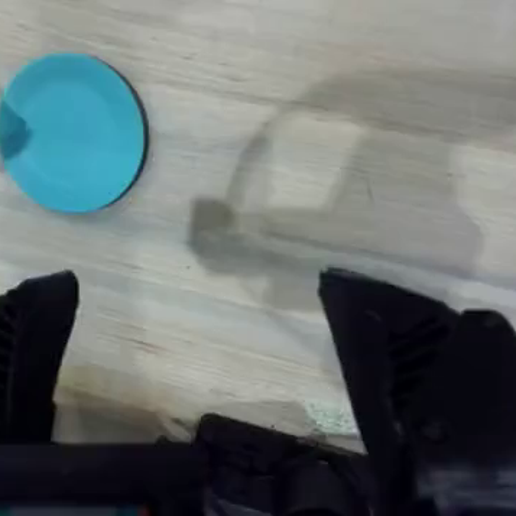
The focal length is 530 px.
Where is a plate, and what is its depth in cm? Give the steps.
Position in the image: (71, 133)
Endpoints: (72, 54), (72, 211)
Apparent span = 211 - 54 = 157 px
Actual span ~ 11.3 cm
Distance from the camera = focal length * actual span / apparent span = 530 * 11.3 / 157 = 38.1 cm
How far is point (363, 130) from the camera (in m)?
0.356
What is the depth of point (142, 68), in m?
0.374
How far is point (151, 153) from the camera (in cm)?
38.7
